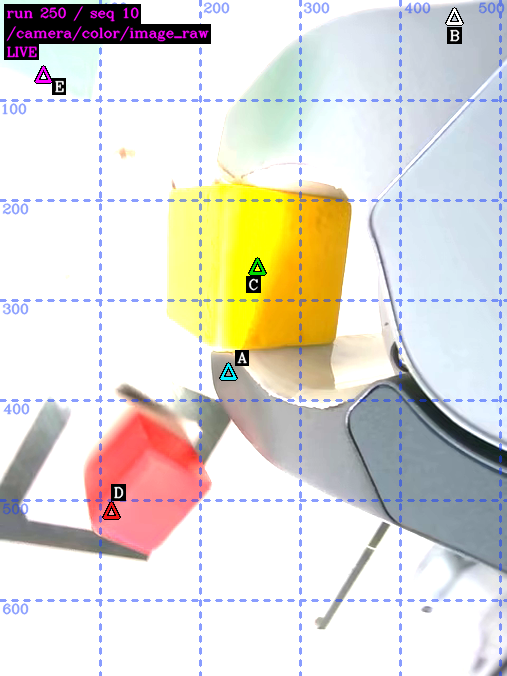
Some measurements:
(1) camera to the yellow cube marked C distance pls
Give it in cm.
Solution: The distance from the camera to the yellow cube marked C comes out to 9.5cm.
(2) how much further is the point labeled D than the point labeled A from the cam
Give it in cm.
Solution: The depth offset of the point labeled D relative to the point labeled A is 6.5cm.
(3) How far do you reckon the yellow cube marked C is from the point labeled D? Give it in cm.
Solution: The 3D distance between the yellow cube marked C and the point labeled D comes to 12.9cm.
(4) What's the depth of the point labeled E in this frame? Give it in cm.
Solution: By my estimate, the point labeled E is 11.6cm from the camera.
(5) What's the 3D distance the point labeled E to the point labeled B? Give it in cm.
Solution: The point labeled B lies at a distance from the point labeled E of about 11.3cm.
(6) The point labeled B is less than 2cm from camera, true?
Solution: No.
